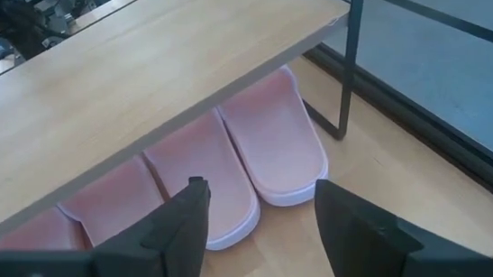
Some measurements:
What is the remaining forward travel for the fingers to reach the plank seen at <126, 71>, in mm?
Answer:
Looking down the gripper's axis, the fingertips are behind the plank seen at <126, 71> by 156 mm.
How much lateral travel brings the tool tip in line with the plank seen at <126, 71>, in mm?
Answer:
To line the gripper up with the plank seen at <126, 71>, it needs to move 101 mm left.
